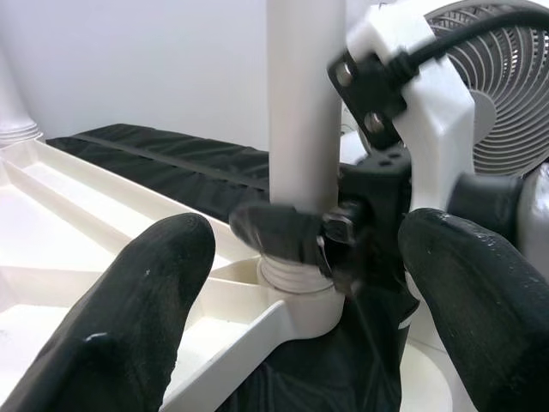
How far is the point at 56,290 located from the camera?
21.7cm

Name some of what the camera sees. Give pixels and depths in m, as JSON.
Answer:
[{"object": "threaded collar", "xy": [292, 279], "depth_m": 0.188}]

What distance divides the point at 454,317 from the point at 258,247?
4.81 inches

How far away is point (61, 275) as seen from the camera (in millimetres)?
218

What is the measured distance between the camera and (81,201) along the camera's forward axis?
0.32 metres

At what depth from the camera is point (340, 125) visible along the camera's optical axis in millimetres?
173

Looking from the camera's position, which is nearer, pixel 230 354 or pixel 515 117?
pixel 230 354

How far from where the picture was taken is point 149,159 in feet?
1.44

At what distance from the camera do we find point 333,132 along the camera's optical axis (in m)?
0.17

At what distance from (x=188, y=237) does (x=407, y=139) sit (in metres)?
0.09

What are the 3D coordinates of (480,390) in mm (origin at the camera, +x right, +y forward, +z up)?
(40, 68, -36)

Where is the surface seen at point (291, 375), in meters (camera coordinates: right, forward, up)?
(0.007, 0.174, -0.084)

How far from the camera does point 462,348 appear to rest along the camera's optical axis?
7.4cm

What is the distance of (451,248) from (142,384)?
69 mm

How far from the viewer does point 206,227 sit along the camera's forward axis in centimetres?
9.6

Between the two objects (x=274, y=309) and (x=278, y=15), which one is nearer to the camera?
(x=278, y=15)

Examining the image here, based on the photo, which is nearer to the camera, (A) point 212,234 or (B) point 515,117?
(A) point 212,234

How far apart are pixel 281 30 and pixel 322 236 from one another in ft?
0.30
